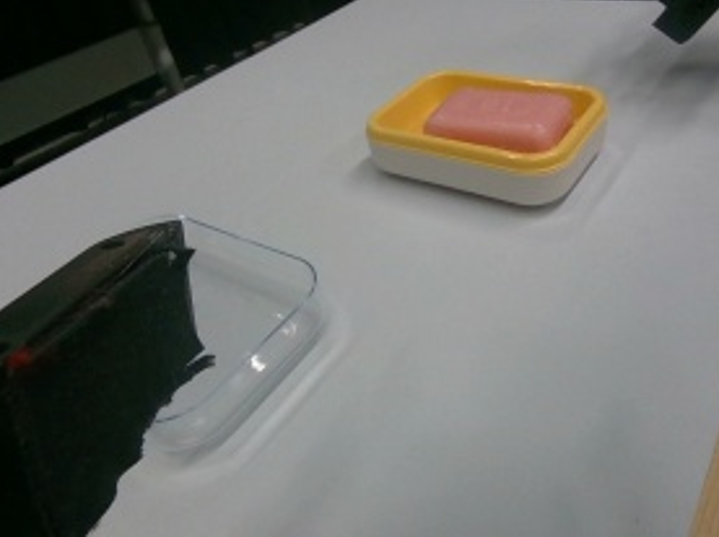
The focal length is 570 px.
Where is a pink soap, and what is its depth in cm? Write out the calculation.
Location: (517, 120)
Edges: (432, 115), (570, 124)
Size in pixels = √((570 − 432)² + (124 − 115)²) = 138 px
Actual size ≈ 7.8 cm
Distance = focal length × actual size / size in pixels = 570 × 7.8 / 138 = 32.2 cm
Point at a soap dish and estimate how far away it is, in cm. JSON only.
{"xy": [528, 180], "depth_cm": 29.5}
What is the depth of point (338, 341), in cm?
25.8
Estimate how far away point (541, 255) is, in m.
0.284
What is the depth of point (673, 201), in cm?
30.2
